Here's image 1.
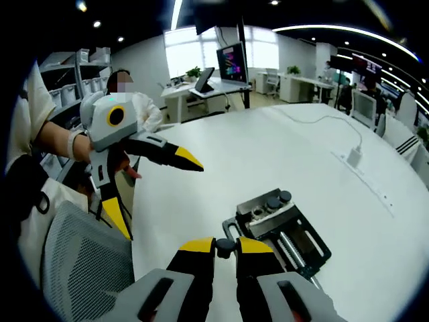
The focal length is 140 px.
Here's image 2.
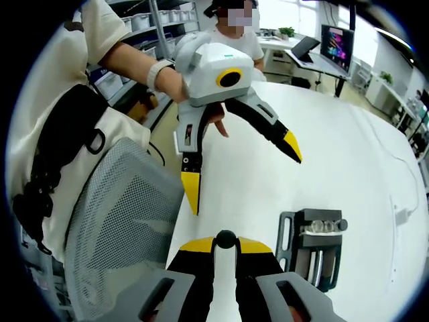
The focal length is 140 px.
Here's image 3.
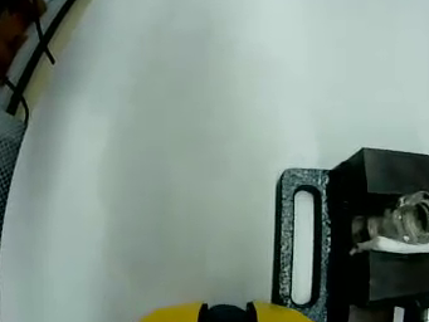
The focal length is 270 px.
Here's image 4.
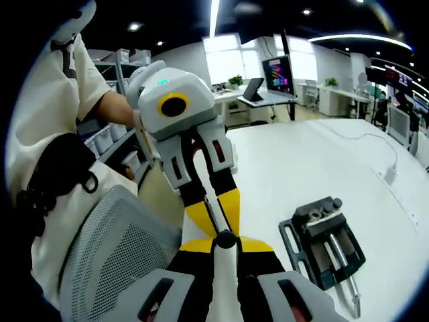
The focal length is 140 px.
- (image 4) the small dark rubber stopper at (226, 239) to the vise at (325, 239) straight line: 17.9 centimetres
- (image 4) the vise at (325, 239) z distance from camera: 16.7 centimetres
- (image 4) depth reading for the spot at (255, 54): 314.2 centimetres
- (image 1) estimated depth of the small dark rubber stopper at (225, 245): 10.7 centimetres
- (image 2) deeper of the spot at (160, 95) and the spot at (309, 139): the spot at (160, 95)
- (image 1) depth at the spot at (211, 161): 37.0 centimetres
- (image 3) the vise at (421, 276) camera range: 7.3 centimetres
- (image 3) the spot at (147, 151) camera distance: 15.2 centimetres
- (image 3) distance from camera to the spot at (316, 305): 10.7 centimetres
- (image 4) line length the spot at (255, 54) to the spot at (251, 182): 461.0 centimetres
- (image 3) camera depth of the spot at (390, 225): 8.4 centimetres
